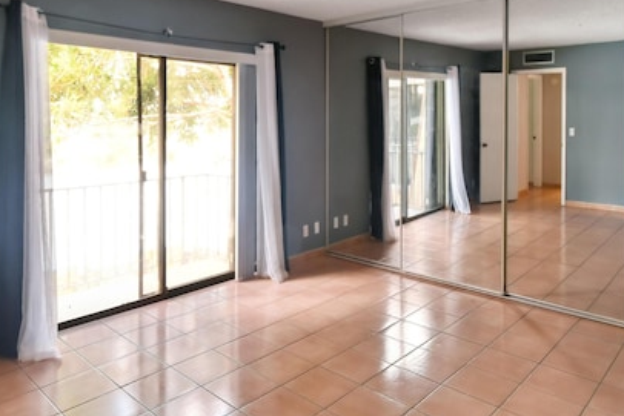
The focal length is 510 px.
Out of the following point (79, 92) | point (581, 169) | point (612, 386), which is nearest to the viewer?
point (612, 386)

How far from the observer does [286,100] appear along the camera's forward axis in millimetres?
5285

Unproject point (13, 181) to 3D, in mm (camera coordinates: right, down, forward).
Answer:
(-1863, -157, 3149)

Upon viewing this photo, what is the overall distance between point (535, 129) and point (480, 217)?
3.17ft

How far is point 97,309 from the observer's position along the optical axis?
155 inches

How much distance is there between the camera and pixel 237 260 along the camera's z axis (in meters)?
4.82

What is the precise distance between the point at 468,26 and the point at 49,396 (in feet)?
15.2

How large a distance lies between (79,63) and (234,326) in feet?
7.20

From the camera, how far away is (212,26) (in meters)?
4.47

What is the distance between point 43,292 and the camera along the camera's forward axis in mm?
3200

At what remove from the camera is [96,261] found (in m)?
4.14

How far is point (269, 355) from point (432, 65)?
3.70 m

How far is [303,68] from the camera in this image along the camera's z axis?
5462 mm

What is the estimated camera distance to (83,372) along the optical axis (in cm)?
297

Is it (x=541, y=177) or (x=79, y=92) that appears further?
(x=541, y=177)

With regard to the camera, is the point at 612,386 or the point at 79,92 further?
the point at 79,92

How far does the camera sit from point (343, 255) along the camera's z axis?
569 centimetres

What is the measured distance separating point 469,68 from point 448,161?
0.95 metres

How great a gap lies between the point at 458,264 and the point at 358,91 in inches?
89.0

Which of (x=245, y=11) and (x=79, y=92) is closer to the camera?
(x=79, y=92)

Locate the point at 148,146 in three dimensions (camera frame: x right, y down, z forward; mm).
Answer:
(-1308, -479, 4093)

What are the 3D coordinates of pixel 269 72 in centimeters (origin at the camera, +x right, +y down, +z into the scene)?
(-40, -123, 484)

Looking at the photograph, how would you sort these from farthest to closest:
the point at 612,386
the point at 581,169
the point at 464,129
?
the point at 464,129, the point at 581,169, the point at 612,386
